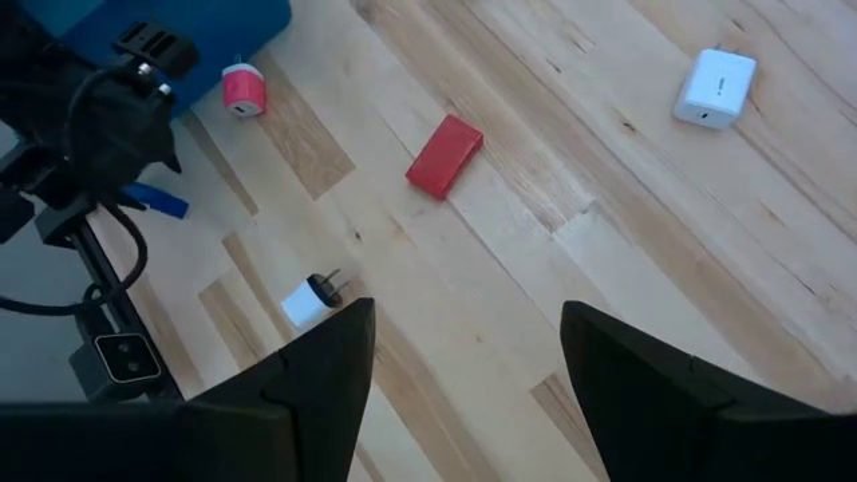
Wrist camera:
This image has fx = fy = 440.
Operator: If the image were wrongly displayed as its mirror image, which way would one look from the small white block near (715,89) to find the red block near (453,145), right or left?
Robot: Right
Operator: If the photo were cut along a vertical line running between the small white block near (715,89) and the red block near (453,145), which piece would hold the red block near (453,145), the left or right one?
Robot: Left
